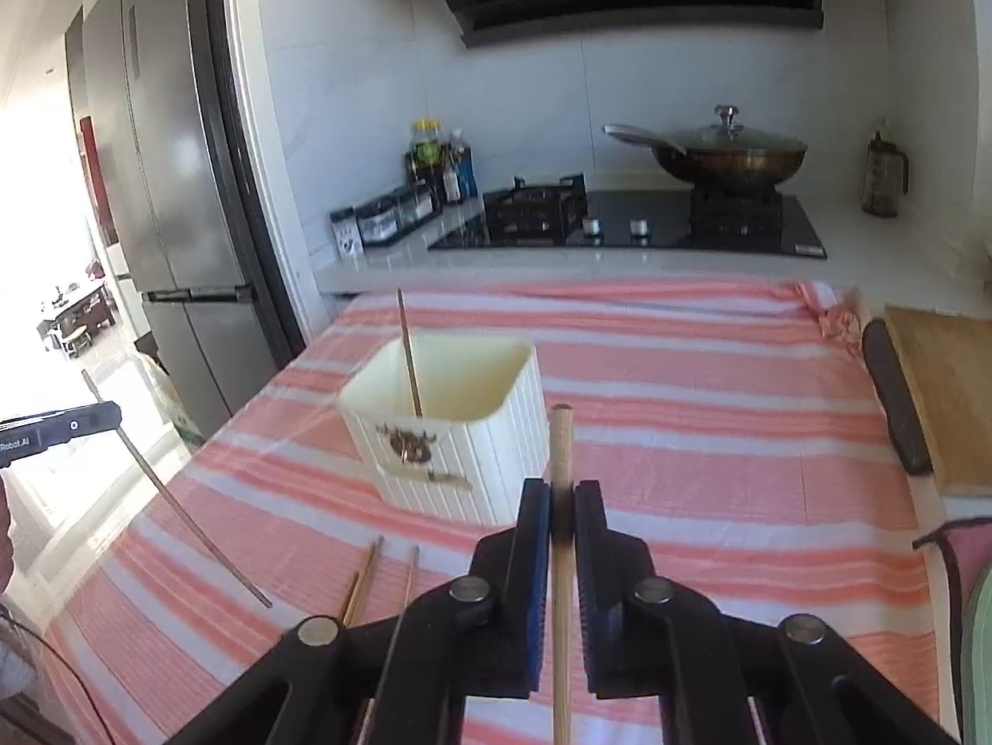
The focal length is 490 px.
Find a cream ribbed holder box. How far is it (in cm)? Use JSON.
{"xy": [457, 464], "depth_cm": 38.6}
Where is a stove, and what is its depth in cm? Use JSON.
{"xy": [524, 214], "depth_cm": 101.1}
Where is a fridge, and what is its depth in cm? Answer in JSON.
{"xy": [200, 301], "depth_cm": 109.8}
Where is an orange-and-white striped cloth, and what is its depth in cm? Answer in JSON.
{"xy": [732, 438], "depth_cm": 48.0}
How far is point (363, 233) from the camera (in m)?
1.01
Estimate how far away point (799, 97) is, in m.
0.97
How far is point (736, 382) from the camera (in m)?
0.56
